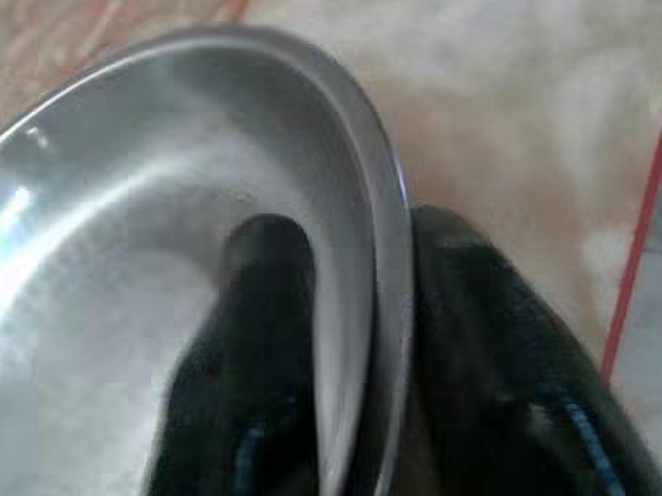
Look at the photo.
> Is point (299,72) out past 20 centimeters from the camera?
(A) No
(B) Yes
A
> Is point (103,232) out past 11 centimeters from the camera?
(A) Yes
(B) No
A
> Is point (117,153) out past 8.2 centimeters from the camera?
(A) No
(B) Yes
B
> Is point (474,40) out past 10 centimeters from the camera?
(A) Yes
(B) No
A
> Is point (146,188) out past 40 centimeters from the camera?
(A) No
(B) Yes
A
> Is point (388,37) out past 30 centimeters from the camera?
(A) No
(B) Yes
A
